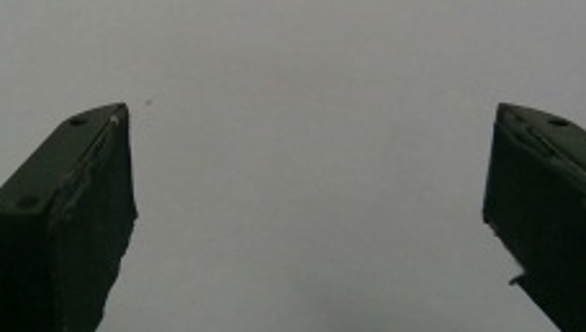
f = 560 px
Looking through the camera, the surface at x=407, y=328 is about 14cm away.
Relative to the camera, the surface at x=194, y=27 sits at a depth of 19cm.
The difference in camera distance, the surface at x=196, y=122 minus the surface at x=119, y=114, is 8cm.
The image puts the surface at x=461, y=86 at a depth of 18cm.
